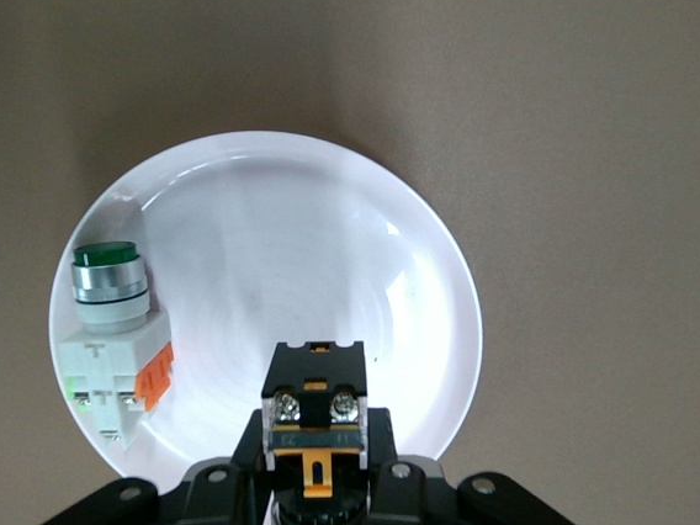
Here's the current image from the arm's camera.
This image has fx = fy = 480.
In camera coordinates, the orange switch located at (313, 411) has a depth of 123 mm.
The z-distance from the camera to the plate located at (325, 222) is 205 mm.
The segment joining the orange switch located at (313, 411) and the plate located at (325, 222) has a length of 99 mm.
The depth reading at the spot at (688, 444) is 240 mm.
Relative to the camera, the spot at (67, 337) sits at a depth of 194 mm.
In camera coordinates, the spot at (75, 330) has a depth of 193 mm.
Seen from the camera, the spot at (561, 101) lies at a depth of 197 mm.
